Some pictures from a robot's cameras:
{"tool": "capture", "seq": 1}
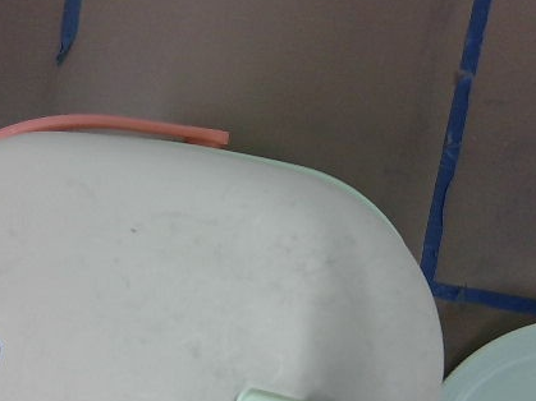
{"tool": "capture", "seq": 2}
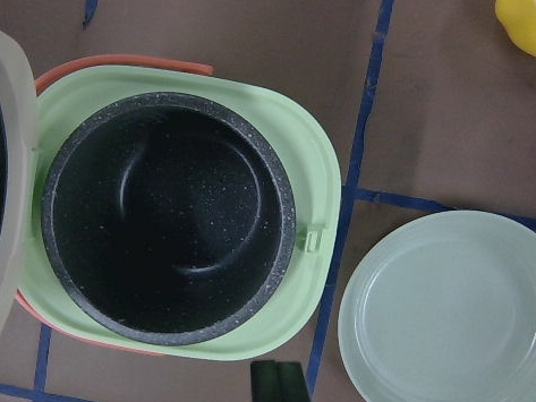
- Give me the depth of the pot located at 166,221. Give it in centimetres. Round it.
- 39 cm
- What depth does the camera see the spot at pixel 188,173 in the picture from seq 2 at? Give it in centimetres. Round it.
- 39 cm
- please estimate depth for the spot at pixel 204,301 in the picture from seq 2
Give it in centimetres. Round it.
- 34 cm
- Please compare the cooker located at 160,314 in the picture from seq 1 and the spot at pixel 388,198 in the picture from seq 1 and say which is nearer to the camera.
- the cooker located at 160,314 in the picture from seq 1
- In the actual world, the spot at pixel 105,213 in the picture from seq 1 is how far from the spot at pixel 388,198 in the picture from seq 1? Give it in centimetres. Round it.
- 22 cm
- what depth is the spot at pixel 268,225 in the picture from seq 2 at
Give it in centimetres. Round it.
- 34 cm
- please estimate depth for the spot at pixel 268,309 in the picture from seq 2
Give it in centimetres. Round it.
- 32 cm
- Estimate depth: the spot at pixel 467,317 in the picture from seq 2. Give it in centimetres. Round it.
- 47 cm
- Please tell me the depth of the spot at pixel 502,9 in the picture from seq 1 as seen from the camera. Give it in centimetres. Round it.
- 36 cm
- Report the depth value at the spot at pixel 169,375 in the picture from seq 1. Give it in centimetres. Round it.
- 19 cm
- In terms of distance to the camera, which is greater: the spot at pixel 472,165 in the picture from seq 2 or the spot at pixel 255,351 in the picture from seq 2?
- the spot at pixel 472,165 in the picture from seq 2
